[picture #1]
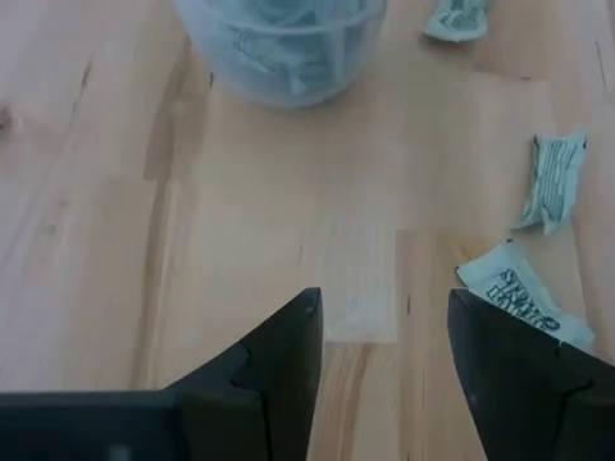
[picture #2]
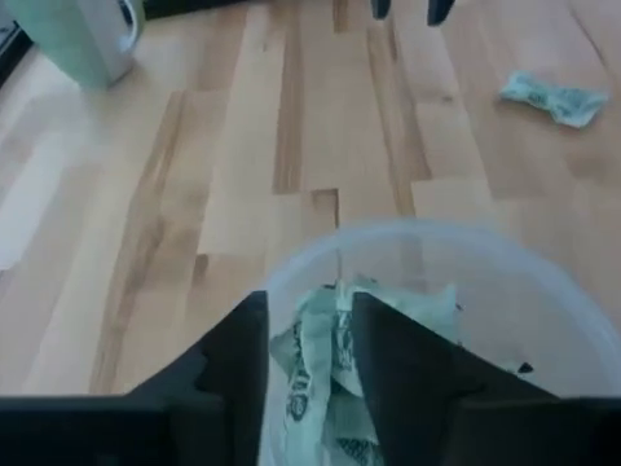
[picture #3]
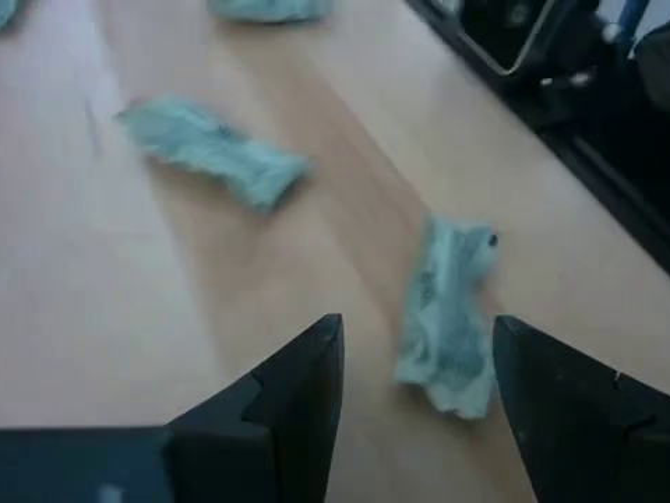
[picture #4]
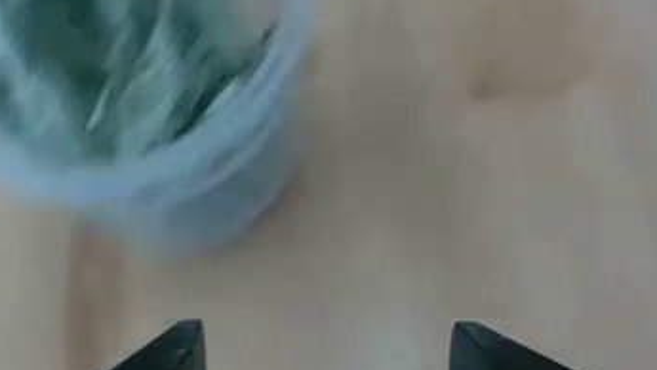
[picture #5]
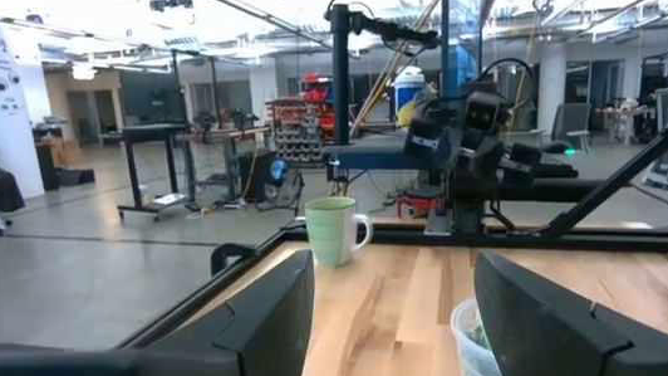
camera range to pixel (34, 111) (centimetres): 455.5
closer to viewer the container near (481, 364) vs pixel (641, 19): container near (481, 364)
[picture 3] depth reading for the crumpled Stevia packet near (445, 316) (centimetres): 12.1
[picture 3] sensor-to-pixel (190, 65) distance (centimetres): 18.1
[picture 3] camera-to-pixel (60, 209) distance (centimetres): 13.6
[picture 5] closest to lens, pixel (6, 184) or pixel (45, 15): pixel (6, 184)
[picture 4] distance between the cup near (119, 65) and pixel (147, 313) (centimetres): 8.7
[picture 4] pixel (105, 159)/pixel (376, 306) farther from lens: pixel (376, 306)
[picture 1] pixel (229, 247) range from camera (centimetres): 17.6
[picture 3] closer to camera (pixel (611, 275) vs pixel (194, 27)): pixel (611, 275)
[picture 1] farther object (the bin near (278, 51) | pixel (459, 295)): bin near (278, 51)
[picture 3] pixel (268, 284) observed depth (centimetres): 12.9
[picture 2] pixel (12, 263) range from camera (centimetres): 26.9
